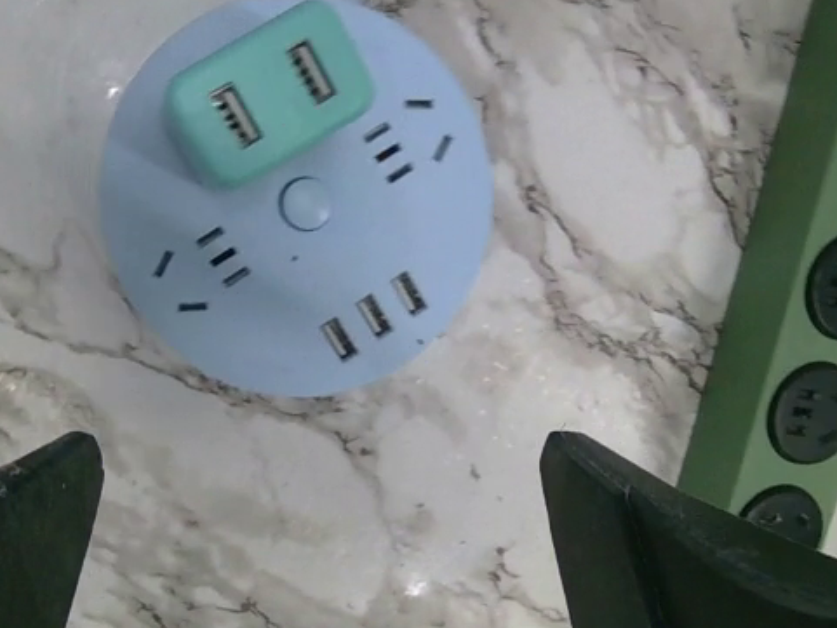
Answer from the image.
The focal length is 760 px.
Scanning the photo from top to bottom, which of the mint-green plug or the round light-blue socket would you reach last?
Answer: The round light-blue socket
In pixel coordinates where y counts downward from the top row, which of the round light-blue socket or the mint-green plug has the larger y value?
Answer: The round light-blue socket
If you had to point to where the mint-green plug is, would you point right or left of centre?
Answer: Left
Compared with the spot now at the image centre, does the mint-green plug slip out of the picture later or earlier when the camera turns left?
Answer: Later
